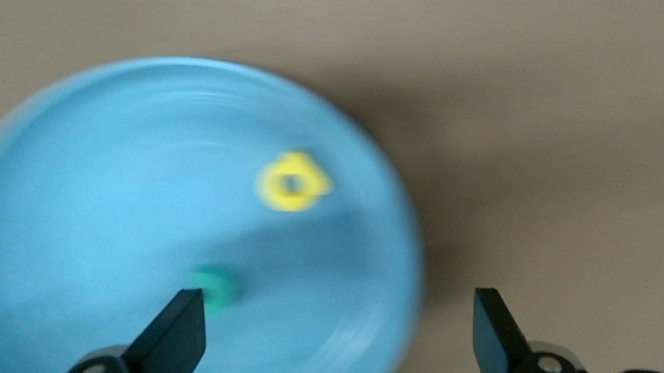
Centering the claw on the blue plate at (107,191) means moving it 110 mm left and 28 mm up.
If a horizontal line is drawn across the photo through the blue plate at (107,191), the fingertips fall below it.
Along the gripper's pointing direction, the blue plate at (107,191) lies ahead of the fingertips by 47 mm.
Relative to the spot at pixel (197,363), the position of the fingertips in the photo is higher.
